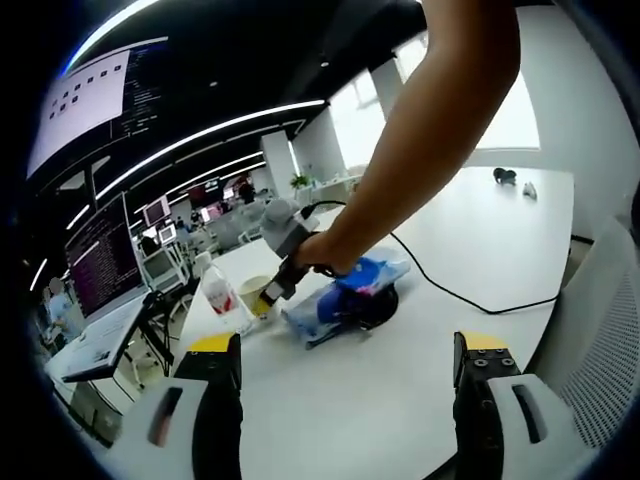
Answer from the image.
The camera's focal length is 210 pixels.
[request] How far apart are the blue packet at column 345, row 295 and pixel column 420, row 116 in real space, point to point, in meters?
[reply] 0.312 meters.
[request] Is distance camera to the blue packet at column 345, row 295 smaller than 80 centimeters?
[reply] Yes.
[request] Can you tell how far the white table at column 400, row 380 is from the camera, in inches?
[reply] 8.3 inches.
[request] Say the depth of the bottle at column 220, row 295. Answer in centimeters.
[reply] 32.9 centimeters.
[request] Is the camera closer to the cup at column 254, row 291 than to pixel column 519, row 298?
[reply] No.
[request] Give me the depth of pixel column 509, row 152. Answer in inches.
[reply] 63.5 inches.
